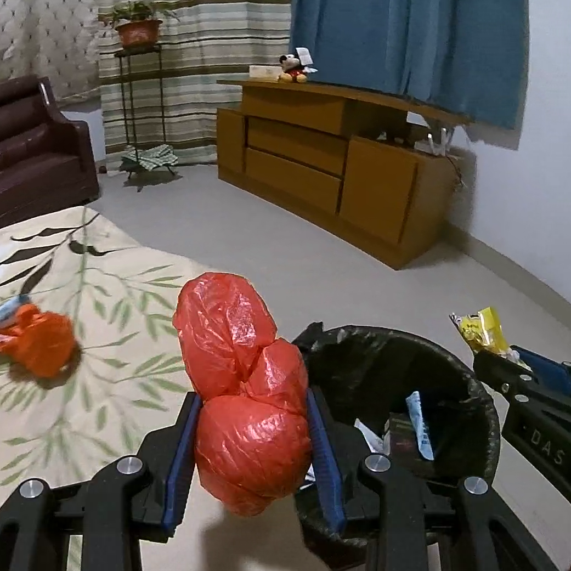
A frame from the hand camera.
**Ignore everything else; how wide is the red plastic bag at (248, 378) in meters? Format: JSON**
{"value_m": 0.036}

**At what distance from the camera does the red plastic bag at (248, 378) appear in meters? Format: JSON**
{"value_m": 0.110}

